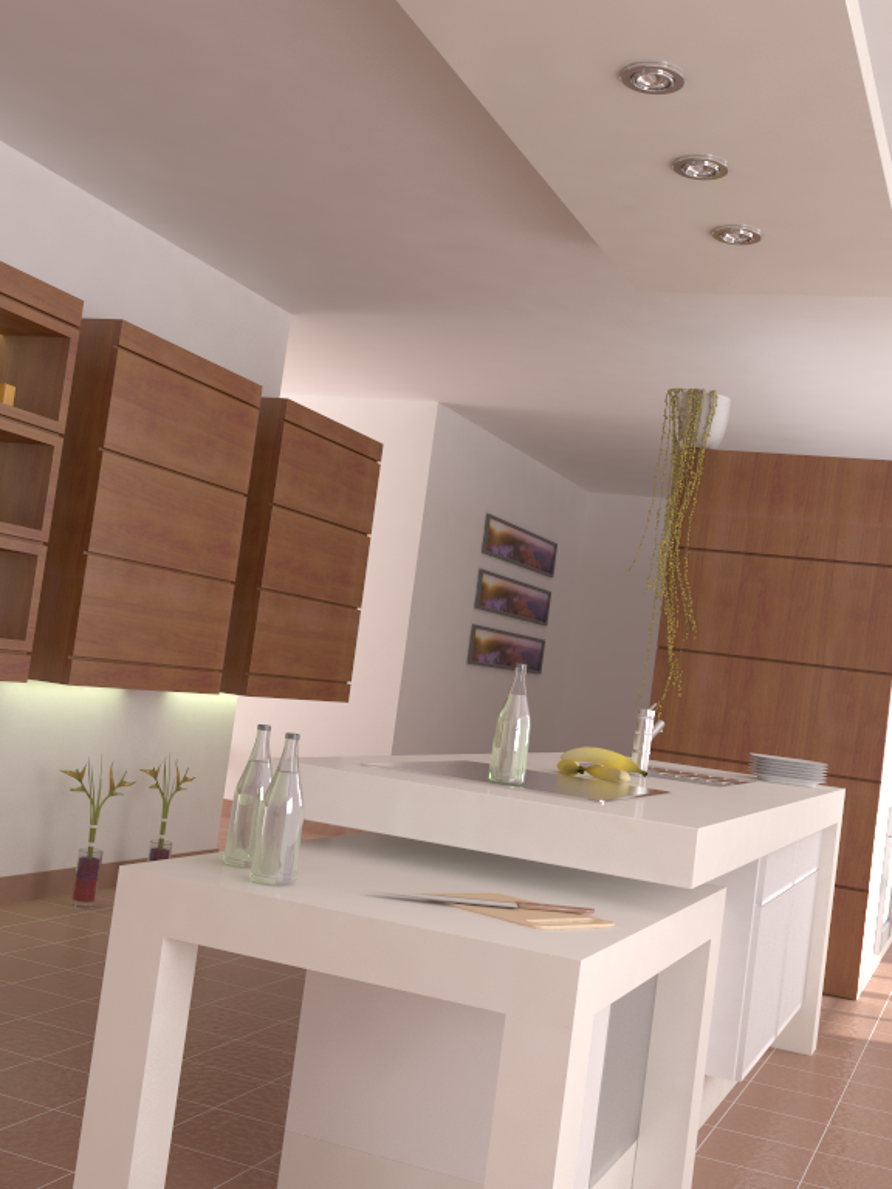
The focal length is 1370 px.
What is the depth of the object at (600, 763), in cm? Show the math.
Opposite edges: (559, 760), (646, 773)
Actual span ≈ 20.2 cm
Span in the image = √((646 − 559)² + (773 − 760)²) = 88 px
Depth = focal length × actual span ÷ span in the image = 1370 × 20.2 ÷ 88 = 314.5 cm
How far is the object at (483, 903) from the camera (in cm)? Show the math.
Opposite edges: (376, 893), (594, 911)
Actual span ≈ 33.8 cm
Span in the image = √((594 − 376)² + (911 − 893)²) = 219 px
Depth = focal length × actual span ÷ span in the image = 1370 × 33.8 ÷ 219 = 211.4 cm
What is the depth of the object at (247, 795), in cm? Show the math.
Opposite edges: (268, 725), (233, 866)
Actual span ≈ 23.8 cm
Span in the image = √((268 − 233)² + (866 − 725)²) = 145 px
Depth = focal length × actual span ÷ span in the image = 1370 × 23.8 ÷ 145 = 224.9 cm
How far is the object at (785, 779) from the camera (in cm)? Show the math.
Opposite edges: (756, 777), (827, 778)
Actual span ≈ 21.4 cm
Span in the image = √((827 − 756)² + (778 − 777)²) = 71 px
Depth = focal length × actual span ÷ span in the image = 1370 × 21.4 ÷ 71 = 412.9 cm
